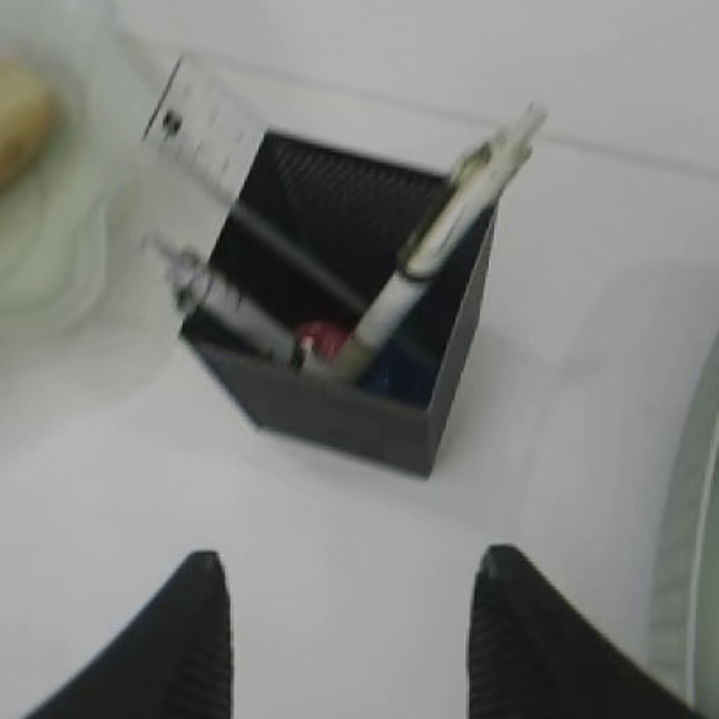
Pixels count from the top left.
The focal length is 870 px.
Relative move from jaws to the pen at (x=482, y=176)? A rough figure will do.
Answer:
0.04 m to the right / 0.03 m up / 0.13 m forward
